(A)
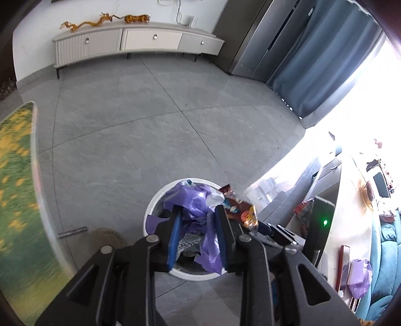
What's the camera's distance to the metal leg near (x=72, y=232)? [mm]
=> 380 mm
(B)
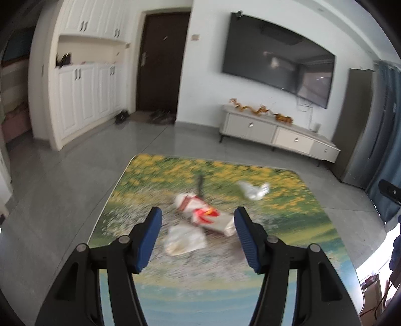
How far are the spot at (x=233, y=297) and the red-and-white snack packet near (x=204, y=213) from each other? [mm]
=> 166 mm
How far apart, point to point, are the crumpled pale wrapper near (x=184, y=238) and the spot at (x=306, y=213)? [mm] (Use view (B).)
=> 329 mm
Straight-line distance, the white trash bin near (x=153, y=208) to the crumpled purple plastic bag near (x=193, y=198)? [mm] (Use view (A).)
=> 236 mm
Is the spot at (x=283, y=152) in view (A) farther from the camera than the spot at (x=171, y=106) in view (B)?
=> no
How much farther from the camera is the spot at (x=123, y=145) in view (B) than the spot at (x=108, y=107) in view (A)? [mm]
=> 706 mm
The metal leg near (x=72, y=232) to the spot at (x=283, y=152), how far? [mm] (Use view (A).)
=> 1402 mm
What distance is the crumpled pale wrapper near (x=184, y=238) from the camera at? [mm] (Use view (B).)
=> 245 mm
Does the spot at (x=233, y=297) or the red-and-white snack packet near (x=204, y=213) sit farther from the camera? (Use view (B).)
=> the red-and-white snack packet near (x=204, y=213)
